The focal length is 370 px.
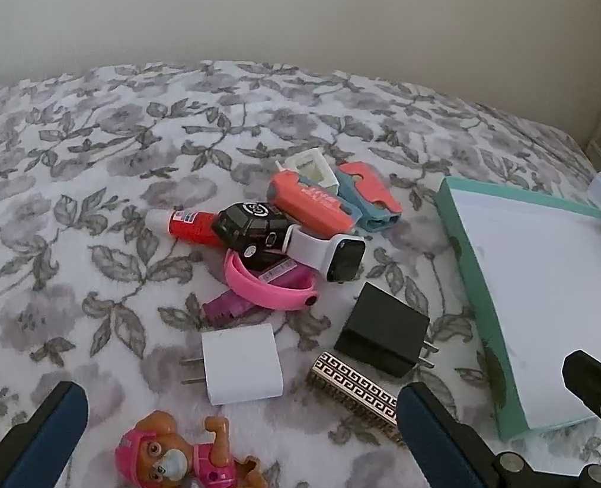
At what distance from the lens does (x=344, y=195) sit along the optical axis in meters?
0.32

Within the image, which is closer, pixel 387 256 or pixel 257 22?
pixel 387 256

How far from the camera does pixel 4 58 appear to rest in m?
0.50

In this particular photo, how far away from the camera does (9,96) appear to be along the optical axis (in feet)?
1.55

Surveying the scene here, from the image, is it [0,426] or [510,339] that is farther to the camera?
[510,339]

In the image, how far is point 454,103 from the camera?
0.52 meters

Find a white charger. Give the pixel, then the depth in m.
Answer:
(240, 363), 0.191 m

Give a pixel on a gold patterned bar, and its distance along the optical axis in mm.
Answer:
(355,388), 195 mm

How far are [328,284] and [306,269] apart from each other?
0.097 feet

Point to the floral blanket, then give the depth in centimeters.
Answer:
(5, 241), 25.6 centimeters

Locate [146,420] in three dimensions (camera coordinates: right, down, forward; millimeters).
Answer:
(-78, 91, 159)

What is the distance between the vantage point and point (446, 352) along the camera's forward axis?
23.9 cm

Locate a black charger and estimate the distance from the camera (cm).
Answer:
[381, 330], 21.4 cm

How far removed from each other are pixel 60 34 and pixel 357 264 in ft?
2.21

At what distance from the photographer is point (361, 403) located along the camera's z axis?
19.1cm

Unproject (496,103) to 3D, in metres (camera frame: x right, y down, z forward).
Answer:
(0.376, -0.267, 0.577)

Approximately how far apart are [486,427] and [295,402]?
0.14 m

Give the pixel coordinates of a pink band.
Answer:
[272, 289]

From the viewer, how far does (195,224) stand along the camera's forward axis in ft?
0.88

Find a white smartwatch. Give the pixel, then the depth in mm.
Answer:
(331, 253), 237 mm

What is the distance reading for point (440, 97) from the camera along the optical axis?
20.67 inches

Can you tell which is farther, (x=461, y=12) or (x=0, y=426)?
(x=461, y=12)

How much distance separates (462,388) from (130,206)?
1.008 feet
